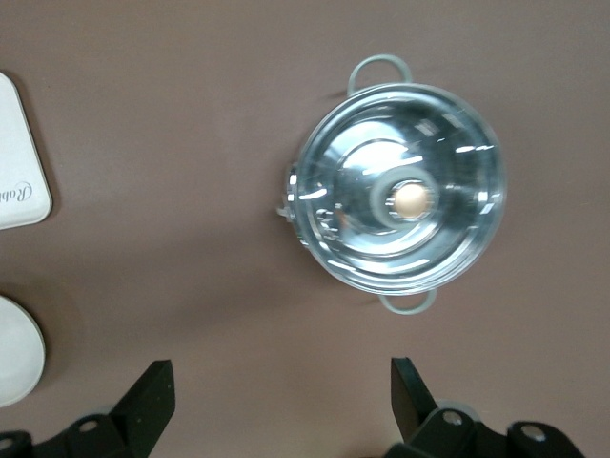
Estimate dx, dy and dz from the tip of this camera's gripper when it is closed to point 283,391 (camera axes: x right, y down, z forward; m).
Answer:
(-0.029, 0.209, 0.449)

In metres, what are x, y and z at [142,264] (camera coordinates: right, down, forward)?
(-0.256, 0.053, 0.571)

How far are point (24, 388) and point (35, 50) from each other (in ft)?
1.687

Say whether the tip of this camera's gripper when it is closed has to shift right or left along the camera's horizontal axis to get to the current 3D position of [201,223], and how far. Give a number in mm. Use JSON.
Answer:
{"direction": "left", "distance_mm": 150}

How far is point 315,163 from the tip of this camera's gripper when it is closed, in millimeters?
325

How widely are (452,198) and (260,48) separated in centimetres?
33.4

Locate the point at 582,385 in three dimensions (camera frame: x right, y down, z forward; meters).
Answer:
(0.463, 0.259, 0.614)

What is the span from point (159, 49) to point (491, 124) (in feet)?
1.597

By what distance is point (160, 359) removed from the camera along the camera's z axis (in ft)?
1.971

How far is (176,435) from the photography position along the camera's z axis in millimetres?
627

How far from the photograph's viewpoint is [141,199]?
0.553 metres

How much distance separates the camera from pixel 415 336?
0.596 meters

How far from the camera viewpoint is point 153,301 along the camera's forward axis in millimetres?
582

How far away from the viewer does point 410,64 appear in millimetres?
519

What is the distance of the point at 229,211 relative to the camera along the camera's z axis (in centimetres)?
55.7

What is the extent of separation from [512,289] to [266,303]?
1.284ft

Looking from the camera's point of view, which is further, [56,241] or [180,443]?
[180,443]

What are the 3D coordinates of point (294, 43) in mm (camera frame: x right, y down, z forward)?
(-19, -261, 513)

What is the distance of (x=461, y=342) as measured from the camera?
0.599 metres

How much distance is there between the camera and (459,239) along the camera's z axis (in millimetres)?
458

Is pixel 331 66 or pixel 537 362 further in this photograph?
pixel 537 362

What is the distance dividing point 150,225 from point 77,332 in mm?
219

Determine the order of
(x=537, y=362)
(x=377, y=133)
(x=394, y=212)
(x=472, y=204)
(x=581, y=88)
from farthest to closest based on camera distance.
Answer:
(x=537, y=362) > (x=581, y=88) > (x=377, y=133) > (x=472, y=204) > (x=394, y=212)

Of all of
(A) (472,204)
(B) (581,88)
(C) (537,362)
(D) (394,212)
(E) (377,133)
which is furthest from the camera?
(C) (537,362)

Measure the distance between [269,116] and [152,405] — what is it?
0.462 metres

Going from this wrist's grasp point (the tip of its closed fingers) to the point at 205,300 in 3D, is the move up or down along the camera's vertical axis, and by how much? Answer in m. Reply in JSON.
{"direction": "down", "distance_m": 0.050}

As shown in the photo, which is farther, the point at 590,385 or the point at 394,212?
the point at 590,385
